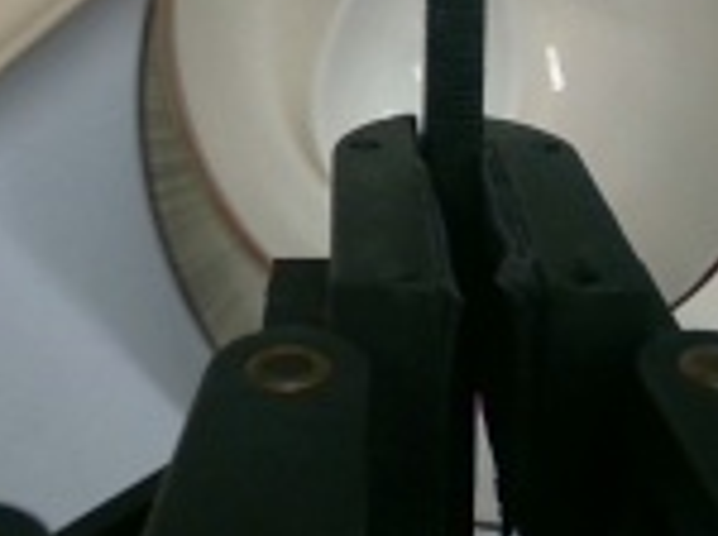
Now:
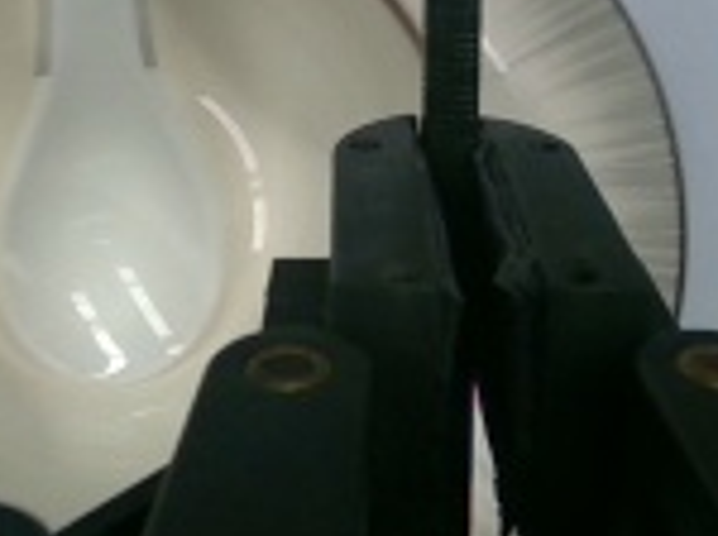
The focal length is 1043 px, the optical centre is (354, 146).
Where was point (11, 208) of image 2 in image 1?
[341, 32]
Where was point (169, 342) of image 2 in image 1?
hidden
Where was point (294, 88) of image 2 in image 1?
out of view
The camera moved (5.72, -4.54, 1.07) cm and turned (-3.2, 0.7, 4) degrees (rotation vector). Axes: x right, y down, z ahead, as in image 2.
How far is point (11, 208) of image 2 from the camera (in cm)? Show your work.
Match in image 1: (341, 32)
Lens distortion: small
With the camera's turn undone = (341, 32) rotated by (3.2, -0.7, -4) degrees = (318, -26)
Disparity in x = 318 - 11 = 307 px
Pixels from centre = 318 - 354 = -36 px
Depth = (focal length × move right - pixels from centre × move ahead) / disparity = (1043 × 5.72 - (-36) × 1.07) / 307 = (5965.96 - (-38.52)) / 307 = 6004.48 / 307 = 19.6 cm
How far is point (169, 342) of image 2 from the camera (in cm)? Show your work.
Match in image 1: hidden, so can't triangulate
Depth ≈ 21.2 cm
